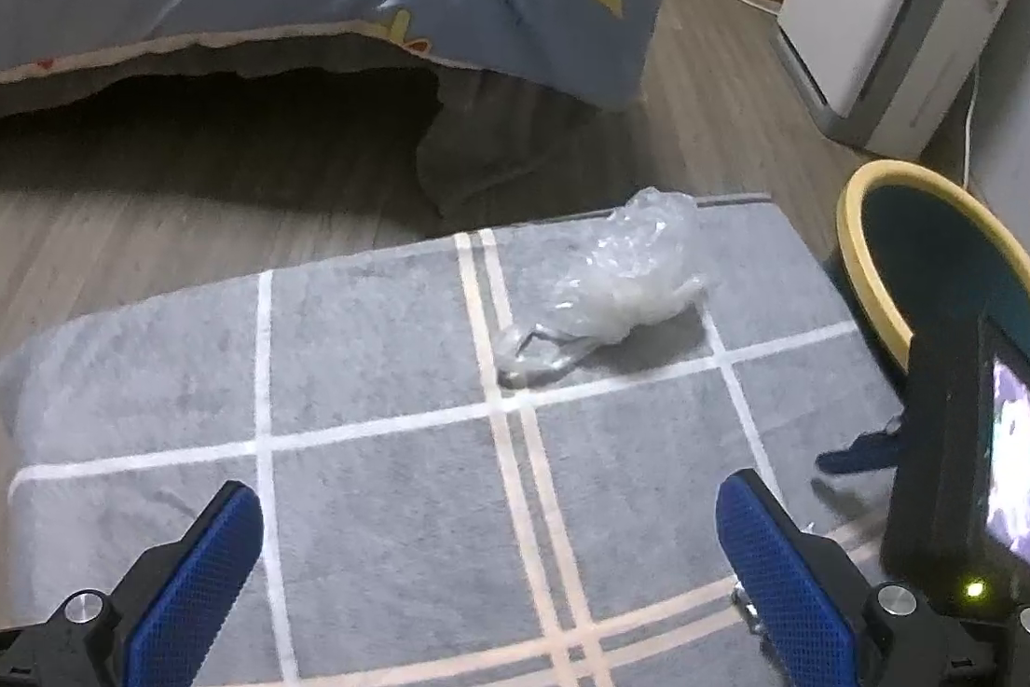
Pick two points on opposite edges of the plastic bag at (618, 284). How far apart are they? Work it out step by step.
Physical size ≈ 13.4 cm
Edge pixels: (499, 377), (698, 223)
Size in the image = √((698 − 499)² + (377 − 223)²) = 252 px
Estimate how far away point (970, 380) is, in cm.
11.8
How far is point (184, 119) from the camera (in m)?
0.730
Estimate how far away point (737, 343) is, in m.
0.308
